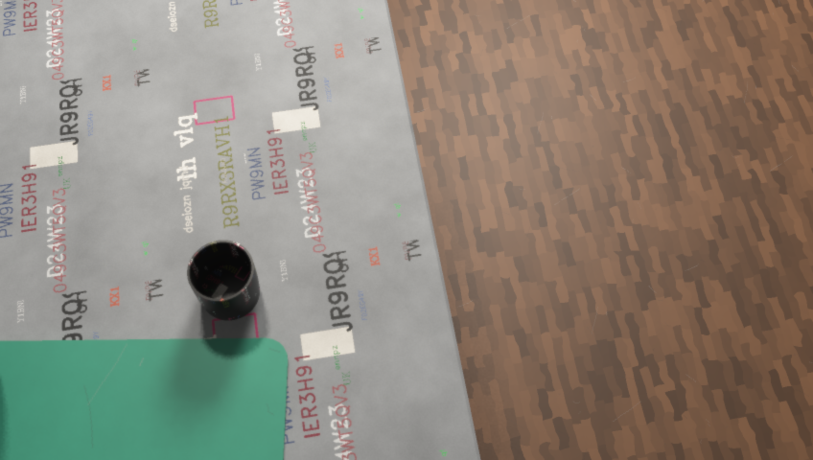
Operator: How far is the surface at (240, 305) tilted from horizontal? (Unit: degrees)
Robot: 88°
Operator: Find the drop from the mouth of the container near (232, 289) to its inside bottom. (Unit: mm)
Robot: 32 millimeters
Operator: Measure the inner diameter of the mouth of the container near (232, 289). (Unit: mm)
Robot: 39 millimeters
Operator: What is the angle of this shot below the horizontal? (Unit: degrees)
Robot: 63°
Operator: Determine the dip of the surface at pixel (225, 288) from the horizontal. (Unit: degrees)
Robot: 0°
